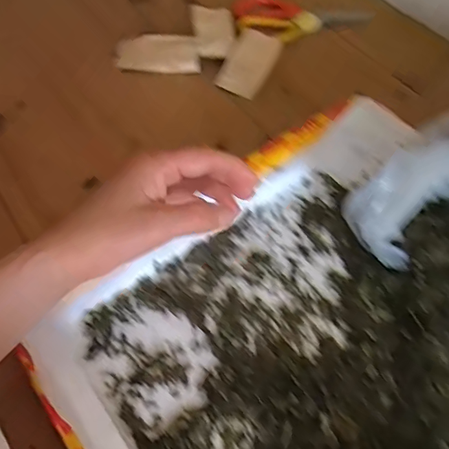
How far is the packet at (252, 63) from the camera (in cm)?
60.5
